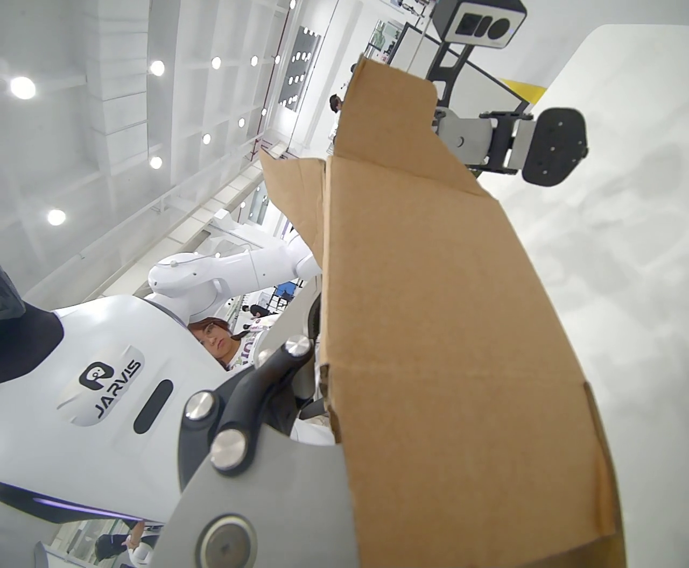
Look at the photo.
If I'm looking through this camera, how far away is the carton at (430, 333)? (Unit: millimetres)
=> roughly 61mm
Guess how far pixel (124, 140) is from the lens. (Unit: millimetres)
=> roughly 3737mm
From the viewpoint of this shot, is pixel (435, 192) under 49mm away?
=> no
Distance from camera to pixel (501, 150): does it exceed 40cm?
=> no
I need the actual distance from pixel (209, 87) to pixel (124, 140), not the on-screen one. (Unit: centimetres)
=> roughly 181.4cm
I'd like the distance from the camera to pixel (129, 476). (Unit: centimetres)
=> roughly 27.1cm
